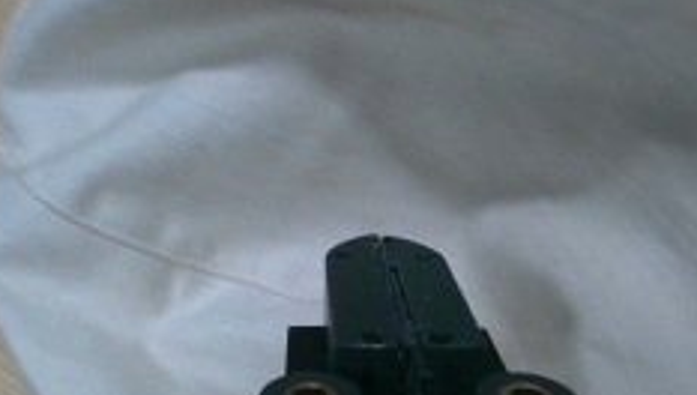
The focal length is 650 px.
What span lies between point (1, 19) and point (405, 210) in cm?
17.8

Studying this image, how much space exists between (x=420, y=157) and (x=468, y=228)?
27 mm

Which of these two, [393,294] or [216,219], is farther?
[216,219]

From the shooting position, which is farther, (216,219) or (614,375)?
(216,219)

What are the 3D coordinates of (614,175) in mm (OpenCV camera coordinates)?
(76, -6, 188)

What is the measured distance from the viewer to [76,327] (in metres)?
0.177

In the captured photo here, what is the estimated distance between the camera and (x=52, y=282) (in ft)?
0.608

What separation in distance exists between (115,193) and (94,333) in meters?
0.044

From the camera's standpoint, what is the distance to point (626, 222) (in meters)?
0.182

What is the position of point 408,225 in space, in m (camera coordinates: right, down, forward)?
(0.017, 0.008, 0.190)

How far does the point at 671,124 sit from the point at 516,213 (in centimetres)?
5.2

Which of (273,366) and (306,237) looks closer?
(273,366)

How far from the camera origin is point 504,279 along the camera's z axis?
17.6cm

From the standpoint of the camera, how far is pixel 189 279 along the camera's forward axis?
0.603ft

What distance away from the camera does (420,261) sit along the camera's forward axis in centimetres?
11.3

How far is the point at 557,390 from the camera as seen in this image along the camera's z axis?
7.3 centimetres

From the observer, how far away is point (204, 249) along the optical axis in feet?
0.618
